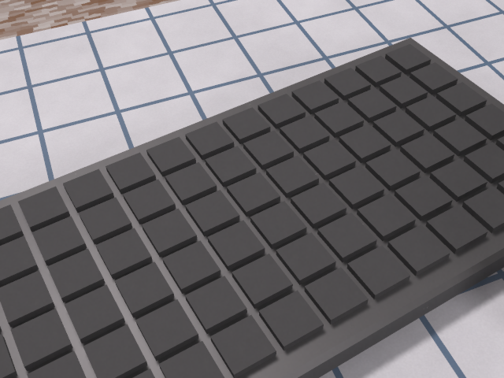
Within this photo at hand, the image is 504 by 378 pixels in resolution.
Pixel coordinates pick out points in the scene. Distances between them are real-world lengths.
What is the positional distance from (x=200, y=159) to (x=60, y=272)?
0.08m

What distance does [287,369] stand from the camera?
0.656 feet

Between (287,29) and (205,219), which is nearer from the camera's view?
(205,219)

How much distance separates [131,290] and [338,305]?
0.240 feet

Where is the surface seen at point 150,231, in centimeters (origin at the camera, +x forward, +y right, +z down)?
(23.7, -3.9, 1.7)

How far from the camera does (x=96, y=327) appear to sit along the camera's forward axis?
20.9 centimetres

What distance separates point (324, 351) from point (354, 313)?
0.74 inches

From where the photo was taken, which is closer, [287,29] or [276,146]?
[276,146]

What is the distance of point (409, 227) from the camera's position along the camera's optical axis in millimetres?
239

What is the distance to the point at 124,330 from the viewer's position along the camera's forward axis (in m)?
0.21

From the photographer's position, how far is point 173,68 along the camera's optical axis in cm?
33.6

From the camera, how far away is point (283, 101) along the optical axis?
0.945 ft

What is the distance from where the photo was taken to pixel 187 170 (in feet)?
0.85

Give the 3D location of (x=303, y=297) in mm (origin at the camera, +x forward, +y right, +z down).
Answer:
(219, 18, 39)

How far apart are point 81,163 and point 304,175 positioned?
10.7 cm

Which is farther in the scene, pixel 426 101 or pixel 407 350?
pixel 426 101

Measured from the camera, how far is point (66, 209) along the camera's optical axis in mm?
245

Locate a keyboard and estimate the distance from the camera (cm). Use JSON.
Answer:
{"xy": [261, 231], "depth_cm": 23.5}
